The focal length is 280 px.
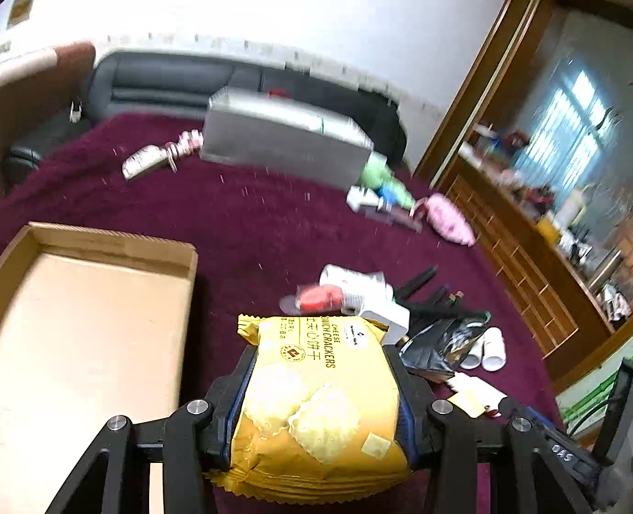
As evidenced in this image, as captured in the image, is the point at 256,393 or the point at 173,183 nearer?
the point at 256,393

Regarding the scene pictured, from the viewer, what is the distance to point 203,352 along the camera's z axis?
211 millimetres

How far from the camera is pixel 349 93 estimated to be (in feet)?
4.456

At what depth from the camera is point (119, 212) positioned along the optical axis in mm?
286

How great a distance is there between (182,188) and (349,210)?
0.268 meters

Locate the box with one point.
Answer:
(72, 338)

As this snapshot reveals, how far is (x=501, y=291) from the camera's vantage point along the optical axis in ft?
1.562

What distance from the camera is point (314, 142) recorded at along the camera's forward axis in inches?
17.56

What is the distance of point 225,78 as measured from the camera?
113.8 cm

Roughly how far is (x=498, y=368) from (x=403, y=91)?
172.1 cm

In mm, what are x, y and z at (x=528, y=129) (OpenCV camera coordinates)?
(1071, -683, 1038)

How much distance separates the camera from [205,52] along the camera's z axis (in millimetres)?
1178

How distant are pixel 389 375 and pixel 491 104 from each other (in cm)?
158.0

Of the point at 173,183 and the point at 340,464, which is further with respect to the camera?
the point at 173,183

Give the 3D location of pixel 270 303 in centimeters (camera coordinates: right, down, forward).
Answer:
(-4.6, 4.6, 27.6)

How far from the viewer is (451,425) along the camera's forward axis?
62 mm

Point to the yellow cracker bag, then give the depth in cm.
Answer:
(316, 407), 7.6 cm

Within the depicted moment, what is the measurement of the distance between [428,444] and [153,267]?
26.3cm

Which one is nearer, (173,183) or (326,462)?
(326,462)
